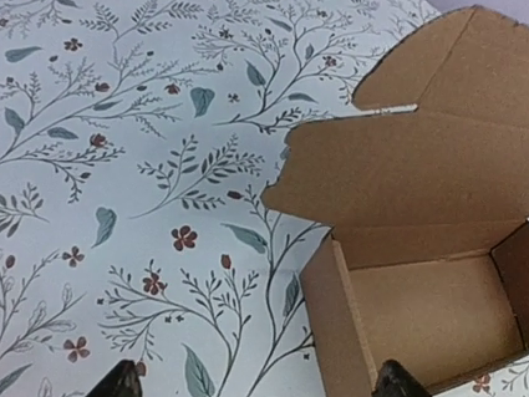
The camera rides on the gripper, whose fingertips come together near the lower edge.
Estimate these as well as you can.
Lateral offset direction of the cardboard seen at [431, 275] relative to the TCP: left or right? Answer in a sentence. For the cardboard seen at [431, 275], it's right.
Depth reading at the cardboard seen at [431, 275]? In mm, please. Tell me briefly. Close to 284 mm.
